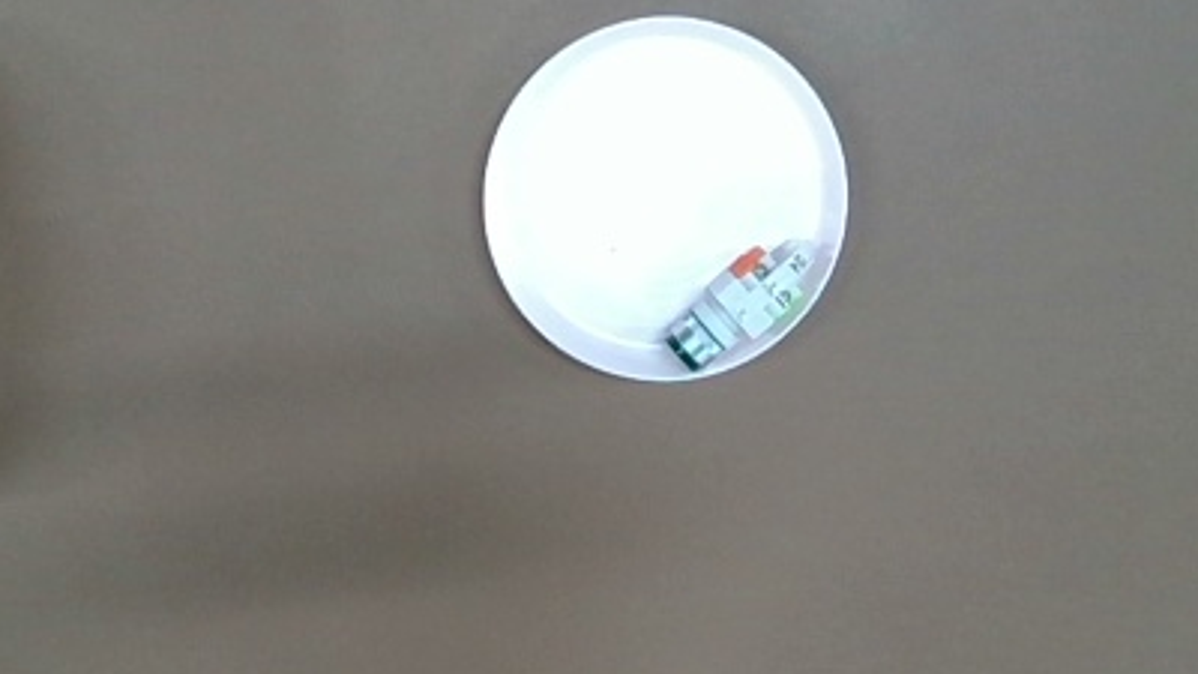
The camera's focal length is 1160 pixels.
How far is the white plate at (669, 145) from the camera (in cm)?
59.3
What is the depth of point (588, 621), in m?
0.643
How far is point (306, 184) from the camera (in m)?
0.608
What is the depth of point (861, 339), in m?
0.615
